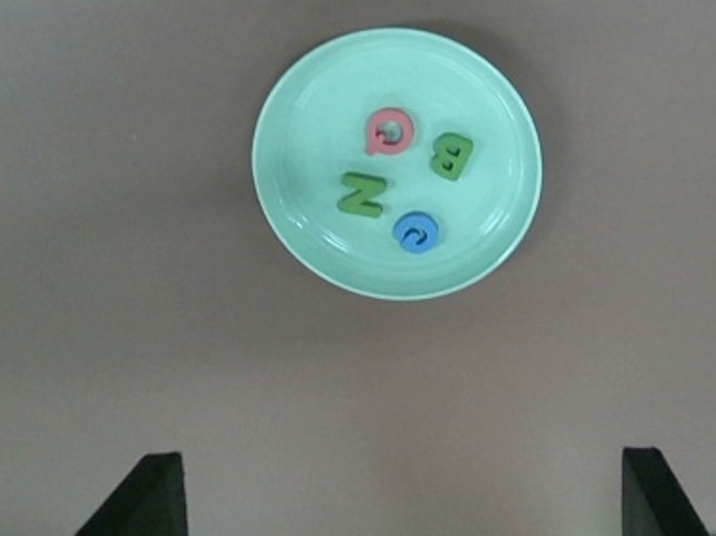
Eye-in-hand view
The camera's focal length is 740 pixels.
Question: Give the distance from the end effector fingertips to the mint green plate at pixel (322,134). Use inches.
Answer: 15.1 inches

